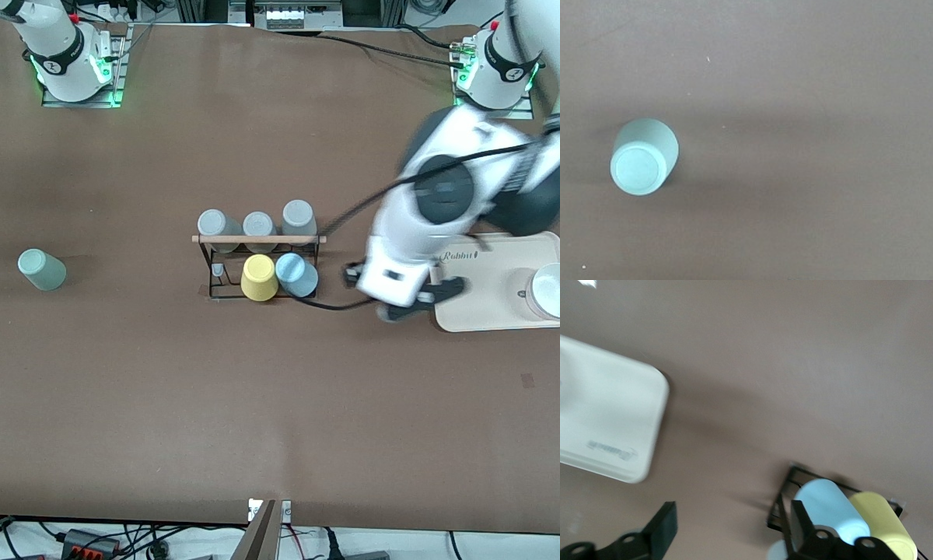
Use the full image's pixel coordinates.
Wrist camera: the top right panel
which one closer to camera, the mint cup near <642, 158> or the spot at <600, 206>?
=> Going with the mint cup near <642, 158>.
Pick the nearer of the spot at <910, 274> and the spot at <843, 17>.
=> The spot at <843, 17> is closer.
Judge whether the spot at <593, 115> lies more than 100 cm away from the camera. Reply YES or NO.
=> NO
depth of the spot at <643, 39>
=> That's 49.6 cm.
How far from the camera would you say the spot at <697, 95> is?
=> It's about 51.7 cm away.
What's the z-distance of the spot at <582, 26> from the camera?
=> The depth is 48.4 cm.
